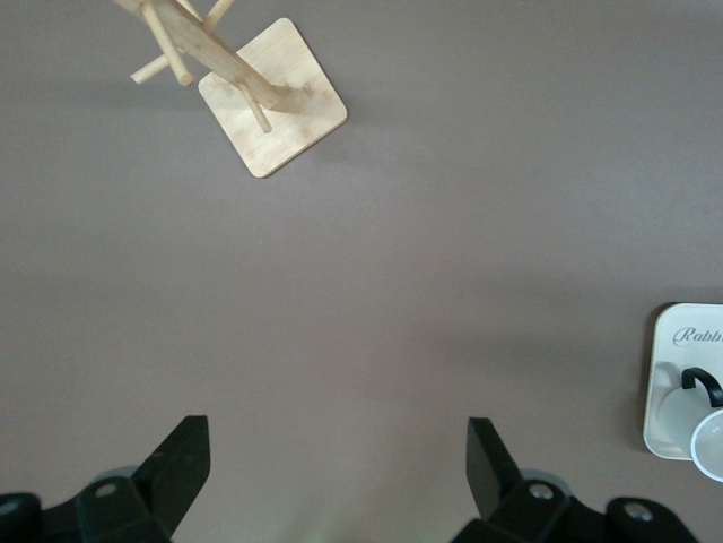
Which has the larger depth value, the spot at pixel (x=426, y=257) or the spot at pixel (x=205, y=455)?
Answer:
the spot at pixel (x=426, y=257)
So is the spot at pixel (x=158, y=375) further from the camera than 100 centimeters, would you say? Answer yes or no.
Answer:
no
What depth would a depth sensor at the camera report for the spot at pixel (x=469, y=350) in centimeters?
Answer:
62.9 centimeters
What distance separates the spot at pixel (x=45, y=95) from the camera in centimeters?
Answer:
65.4 centimeters
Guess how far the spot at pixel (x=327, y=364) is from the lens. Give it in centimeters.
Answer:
65.7 centimeters
